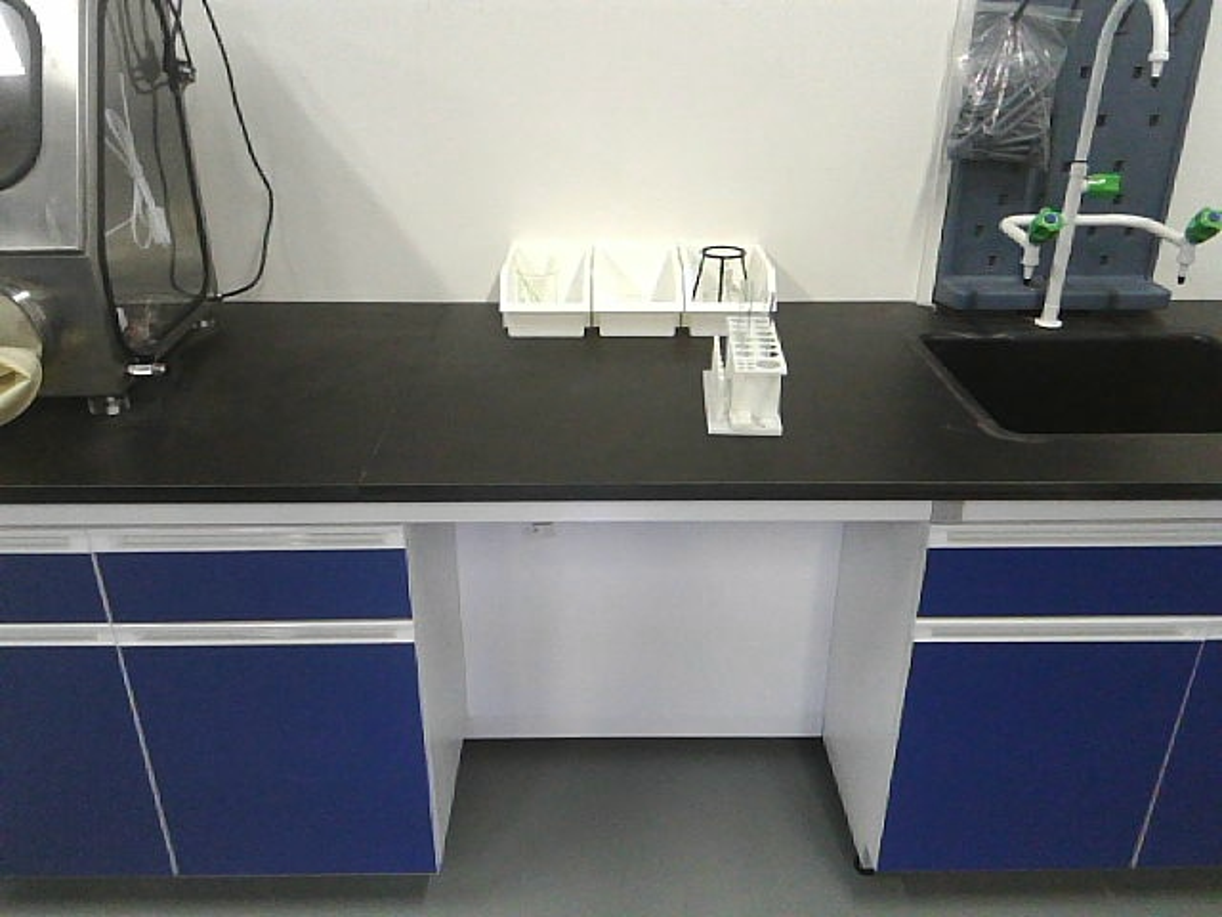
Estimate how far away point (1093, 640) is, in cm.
125.9
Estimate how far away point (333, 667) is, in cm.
129.2
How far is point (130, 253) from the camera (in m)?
1.786
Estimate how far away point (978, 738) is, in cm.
133.8
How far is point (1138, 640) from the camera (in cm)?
126.1
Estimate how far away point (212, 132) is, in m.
1.700
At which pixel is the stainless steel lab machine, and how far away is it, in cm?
(100, 121), 124.9 cm
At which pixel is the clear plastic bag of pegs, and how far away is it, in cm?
(1011, 54), 158.0 cm
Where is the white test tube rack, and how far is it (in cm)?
(743, 386), 126.2 cm
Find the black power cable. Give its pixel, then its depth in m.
(180, 94), 1.649 m
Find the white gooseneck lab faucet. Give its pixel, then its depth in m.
(1026, 235), 1.447 m
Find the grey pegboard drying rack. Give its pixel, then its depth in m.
(1140, 121), 1.632 m
